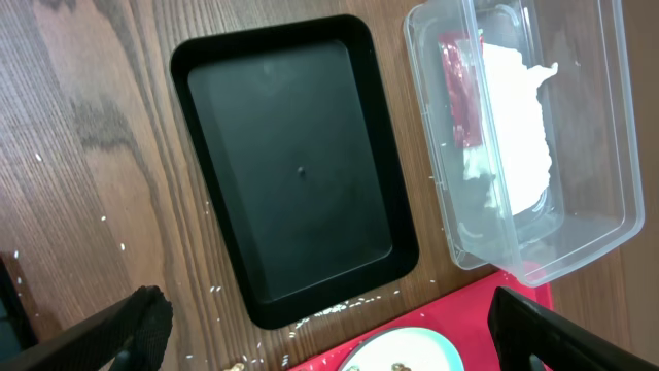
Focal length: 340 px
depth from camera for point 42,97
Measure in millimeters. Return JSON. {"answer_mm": 280}
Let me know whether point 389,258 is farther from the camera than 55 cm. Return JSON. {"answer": false}
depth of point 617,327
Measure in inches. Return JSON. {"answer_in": 21}
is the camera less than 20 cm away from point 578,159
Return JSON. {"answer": false}
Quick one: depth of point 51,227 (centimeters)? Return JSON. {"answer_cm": 29}
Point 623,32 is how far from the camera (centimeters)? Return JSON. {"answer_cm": 34}
